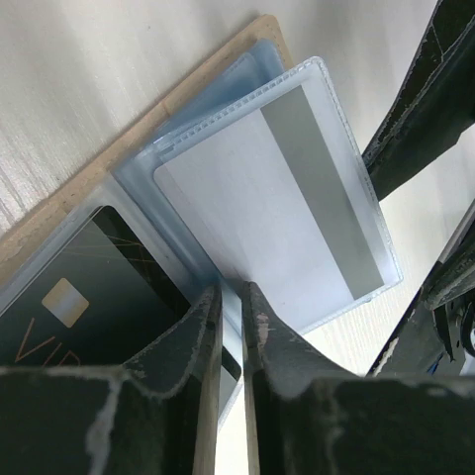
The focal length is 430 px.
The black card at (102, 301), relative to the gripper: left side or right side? left
